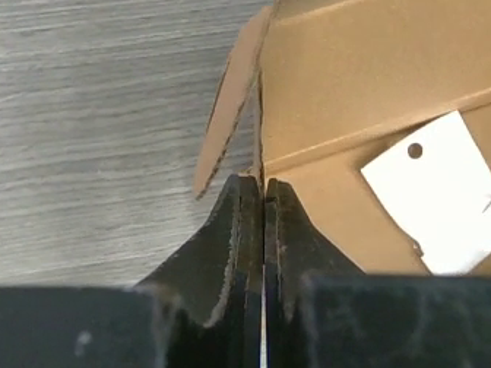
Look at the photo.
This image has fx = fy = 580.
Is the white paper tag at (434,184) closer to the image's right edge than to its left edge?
yes
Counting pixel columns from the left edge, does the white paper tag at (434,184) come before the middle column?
no
